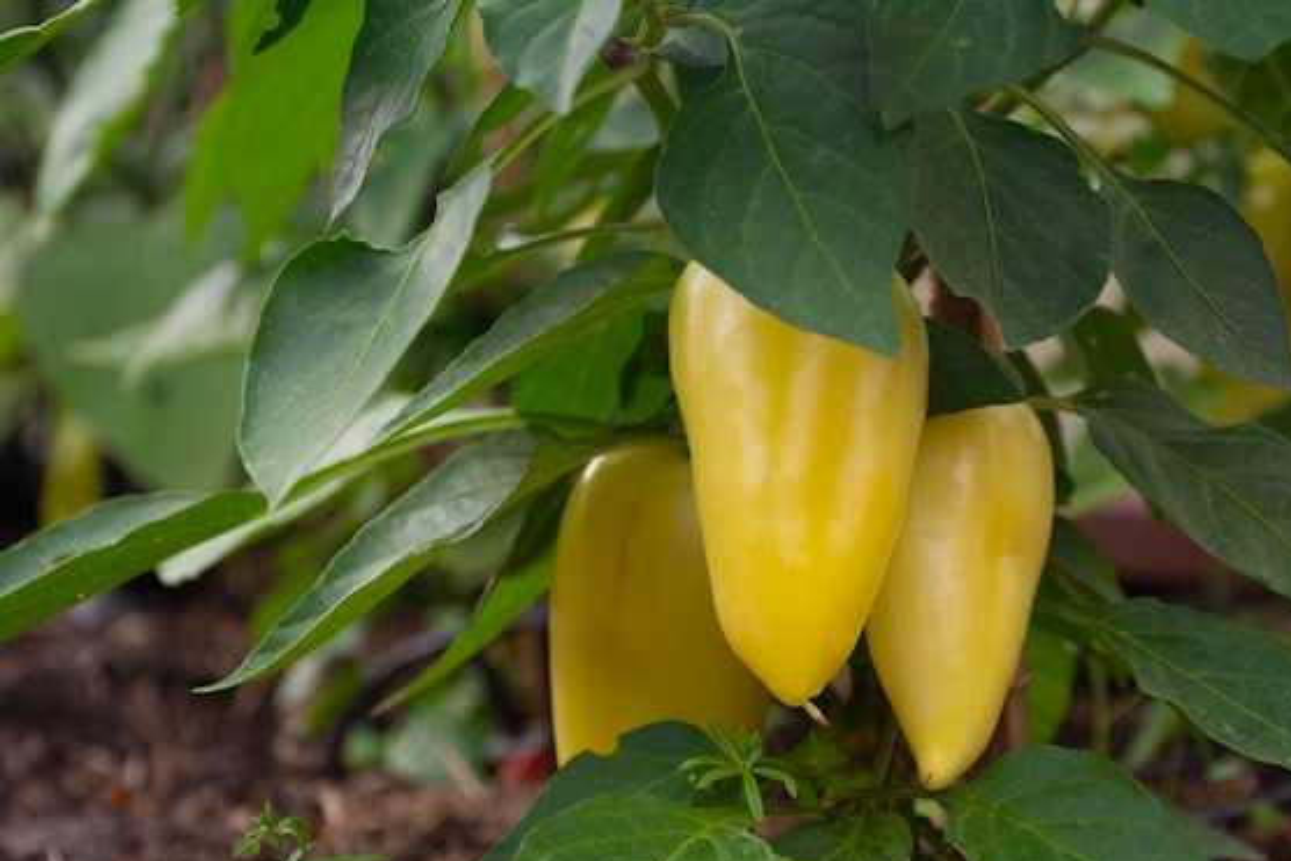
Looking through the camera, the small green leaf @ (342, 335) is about 72.5 cm away.
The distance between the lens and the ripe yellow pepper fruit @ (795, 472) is 72.4 cm.
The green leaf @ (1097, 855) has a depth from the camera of 73.9 cm.
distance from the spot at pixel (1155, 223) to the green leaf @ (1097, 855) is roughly 18.4 cm
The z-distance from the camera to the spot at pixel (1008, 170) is 75.5 cm.
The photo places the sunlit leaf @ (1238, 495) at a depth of 82.0 cm.
